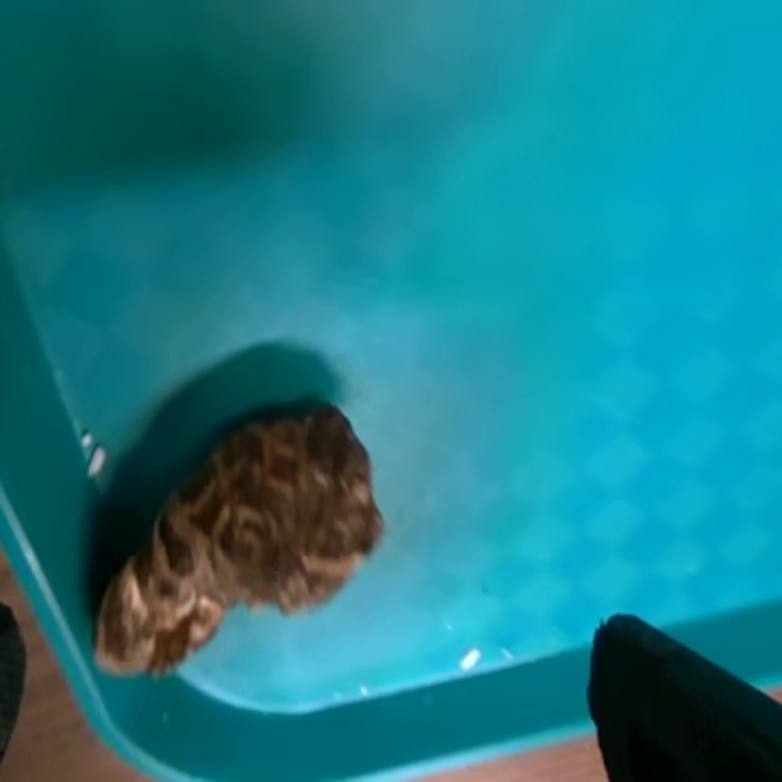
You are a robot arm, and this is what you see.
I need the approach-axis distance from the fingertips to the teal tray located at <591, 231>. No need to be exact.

about 6cm

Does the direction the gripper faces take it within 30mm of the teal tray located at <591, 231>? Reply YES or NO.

NO

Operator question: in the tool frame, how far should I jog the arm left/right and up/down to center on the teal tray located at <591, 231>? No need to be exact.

right 5cm, then up 4cm

